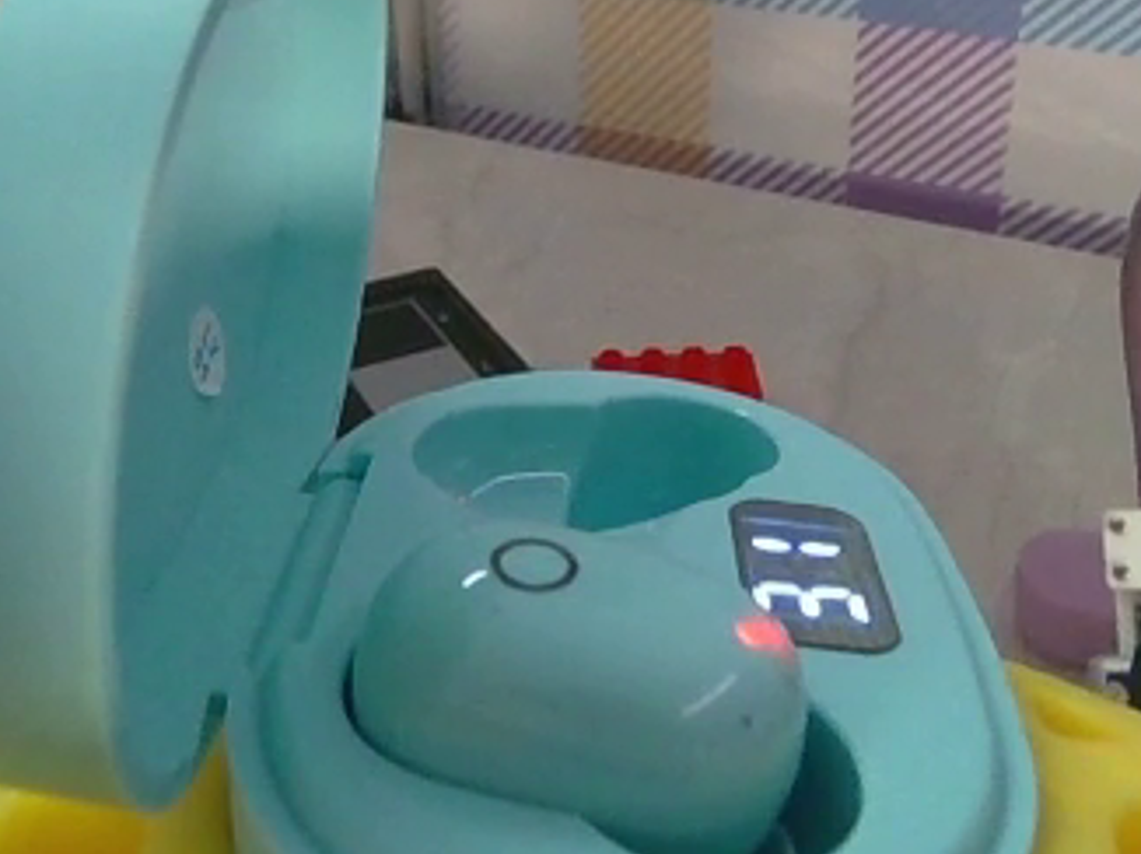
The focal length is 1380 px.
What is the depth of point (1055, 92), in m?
0.725
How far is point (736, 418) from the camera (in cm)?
9.8
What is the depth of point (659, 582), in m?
0.065
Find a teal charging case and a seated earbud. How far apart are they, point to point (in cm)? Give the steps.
Teal charging case: at (99, 512), depth: about 5.1 cm
Seated earbud: at (582, 677), depth: about 6.0 cm
Offset across the image: about 2.0 cm
Depth offset = 6.0 - 5.1 = 0.9 cm
Distance = sqrt(offset across the image^2 + depth offset^2) = sqrt(2.0^2 + 0.9^2) = 2.2 cm
